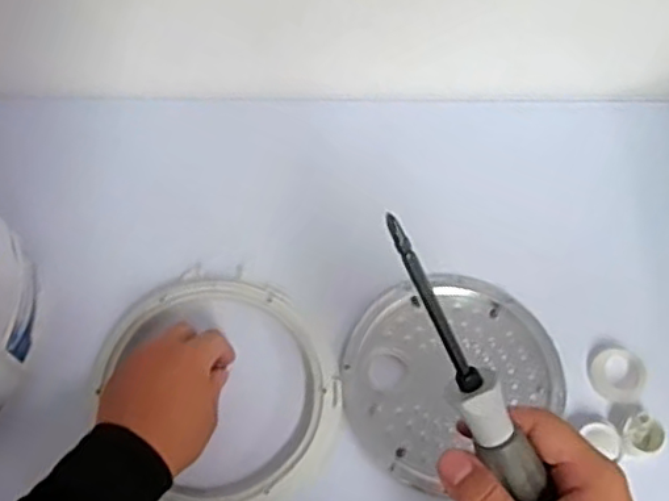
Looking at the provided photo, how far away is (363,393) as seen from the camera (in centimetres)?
64.4

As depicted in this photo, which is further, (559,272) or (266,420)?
(559,272)

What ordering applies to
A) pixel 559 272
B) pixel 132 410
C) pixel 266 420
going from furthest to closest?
pixel 559 272
pixel 266 420
pixel 132 410

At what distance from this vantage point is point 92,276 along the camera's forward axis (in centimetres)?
72.4

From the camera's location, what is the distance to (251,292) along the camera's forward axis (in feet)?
2.143

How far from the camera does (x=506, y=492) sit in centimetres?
37.0

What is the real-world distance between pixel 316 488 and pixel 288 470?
0.089ft

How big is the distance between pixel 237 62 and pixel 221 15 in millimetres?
46

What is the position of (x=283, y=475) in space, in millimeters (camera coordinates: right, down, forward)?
(-40, 175, 598)

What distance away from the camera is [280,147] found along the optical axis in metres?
0.773

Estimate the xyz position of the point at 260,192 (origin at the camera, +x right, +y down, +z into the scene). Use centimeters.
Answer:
(-7.3, -5.7, 77.0)

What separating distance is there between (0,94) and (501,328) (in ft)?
1.566

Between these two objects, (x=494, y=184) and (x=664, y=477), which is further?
(x=494, y=184)

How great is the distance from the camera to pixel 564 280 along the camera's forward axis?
0.782 meters

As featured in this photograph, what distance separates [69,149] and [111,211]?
0.221 feet

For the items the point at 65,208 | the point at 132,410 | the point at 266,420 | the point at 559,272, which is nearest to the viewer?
the point at 132,410

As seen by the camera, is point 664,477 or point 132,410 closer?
point 132,410

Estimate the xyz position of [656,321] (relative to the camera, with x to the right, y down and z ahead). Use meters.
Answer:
(0.311, 0.069, 0.751)

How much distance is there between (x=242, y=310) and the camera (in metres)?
0.647

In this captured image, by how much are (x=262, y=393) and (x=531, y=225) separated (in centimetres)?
33.5

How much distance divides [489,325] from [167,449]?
11.81 inches

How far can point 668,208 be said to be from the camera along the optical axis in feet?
2.489

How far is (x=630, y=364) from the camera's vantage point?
66.2 cm
